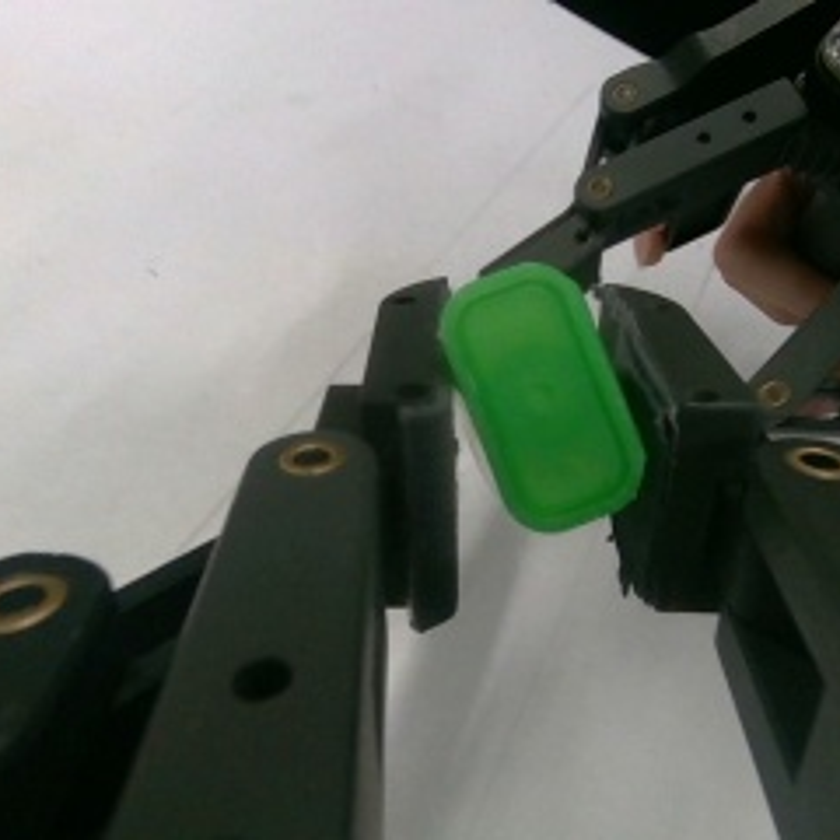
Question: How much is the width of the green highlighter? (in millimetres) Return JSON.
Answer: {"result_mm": 18}

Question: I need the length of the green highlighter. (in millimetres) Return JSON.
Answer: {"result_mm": 31}

